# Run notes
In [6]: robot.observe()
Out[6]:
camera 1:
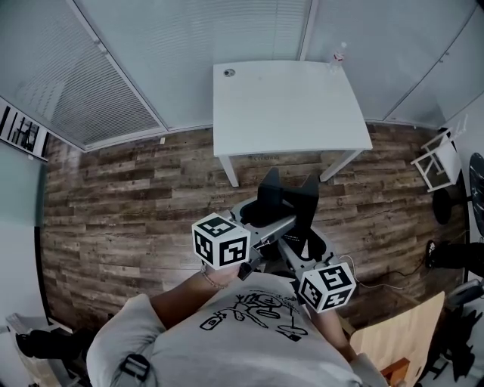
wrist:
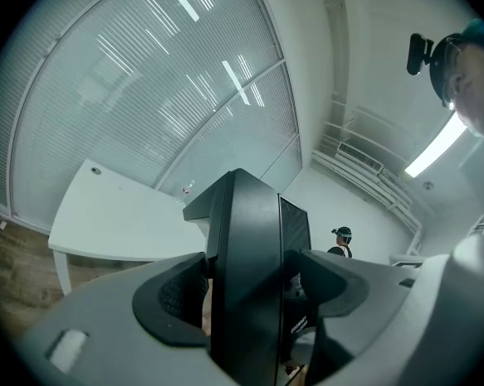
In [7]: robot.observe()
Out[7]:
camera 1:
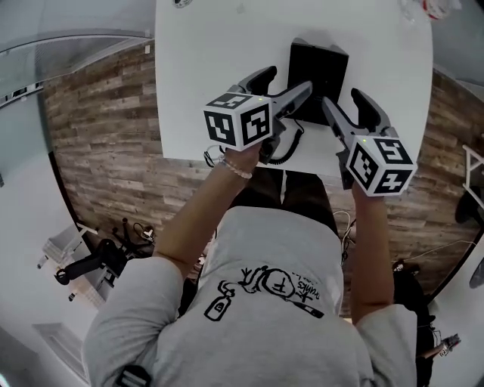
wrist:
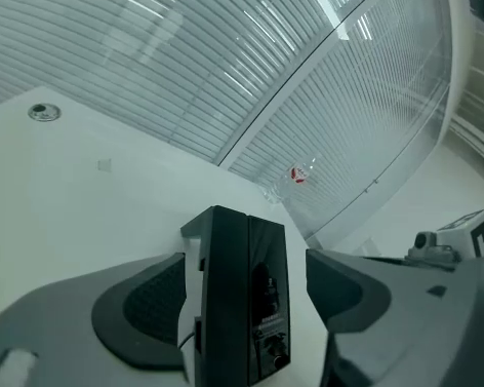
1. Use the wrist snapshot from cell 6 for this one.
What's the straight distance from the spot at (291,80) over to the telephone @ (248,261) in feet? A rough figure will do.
6
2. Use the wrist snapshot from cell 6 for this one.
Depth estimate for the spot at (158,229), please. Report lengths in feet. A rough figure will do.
2
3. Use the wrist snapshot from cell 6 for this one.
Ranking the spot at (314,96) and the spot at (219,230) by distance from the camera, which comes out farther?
spot at (314,96)
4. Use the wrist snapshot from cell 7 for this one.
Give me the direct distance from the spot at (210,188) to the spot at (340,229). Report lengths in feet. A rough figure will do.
5
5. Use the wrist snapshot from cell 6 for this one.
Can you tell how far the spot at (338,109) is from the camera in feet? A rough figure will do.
6
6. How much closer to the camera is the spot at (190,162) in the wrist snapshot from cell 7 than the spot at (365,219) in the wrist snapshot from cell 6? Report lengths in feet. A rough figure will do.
5
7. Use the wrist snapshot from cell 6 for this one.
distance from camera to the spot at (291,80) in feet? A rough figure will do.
3
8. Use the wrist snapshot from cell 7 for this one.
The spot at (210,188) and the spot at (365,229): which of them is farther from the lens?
spot at (365,229)
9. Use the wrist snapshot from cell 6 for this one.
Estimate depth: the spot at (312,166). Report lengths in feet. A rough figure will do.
9
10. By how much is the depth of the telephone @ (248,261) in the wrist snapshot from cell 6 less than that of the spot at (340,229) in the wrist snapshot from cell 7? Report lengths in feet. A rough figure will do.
4
